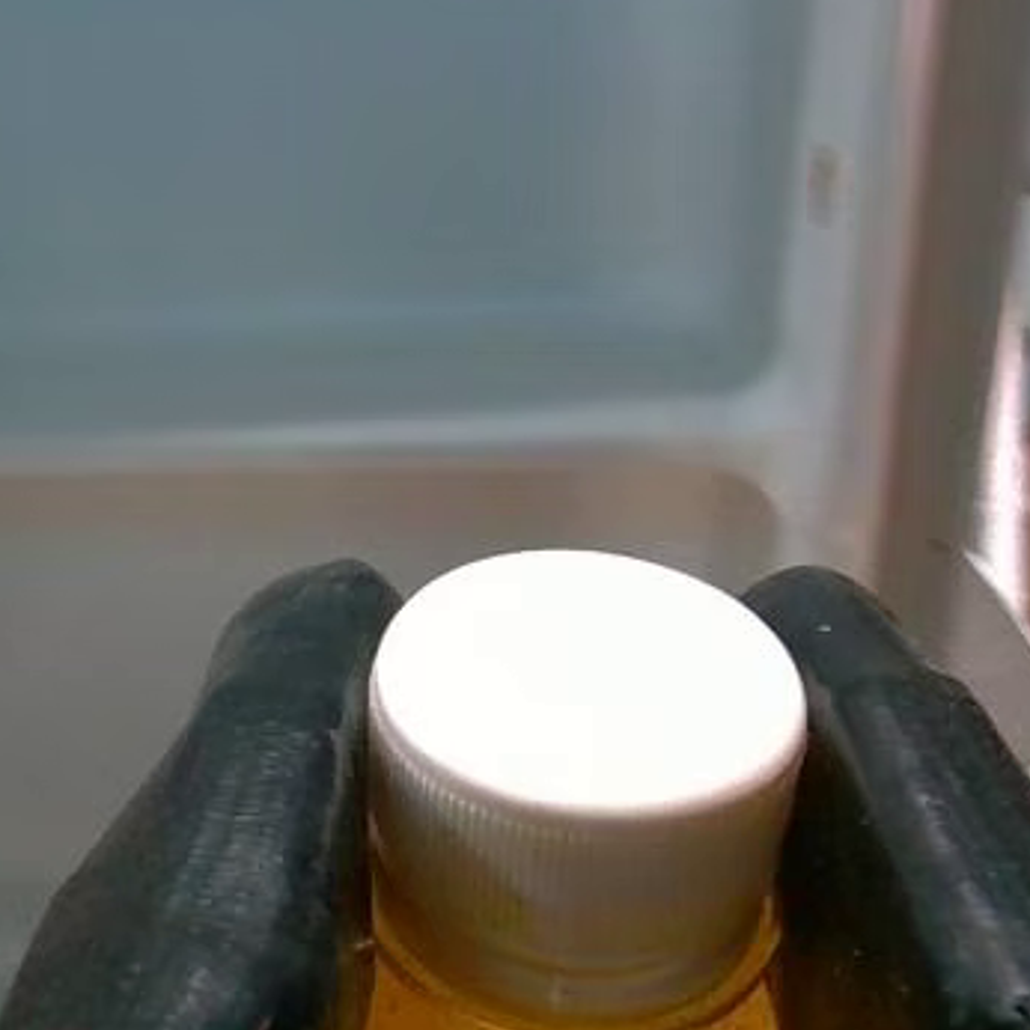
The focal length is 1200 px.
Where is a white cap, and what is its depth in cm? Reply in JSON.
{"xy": [587, 718], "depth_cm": 7.3}
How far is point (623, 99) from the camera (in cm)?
29.4
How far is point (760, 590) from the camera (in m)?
0.090
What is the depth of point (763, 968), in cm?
7.7
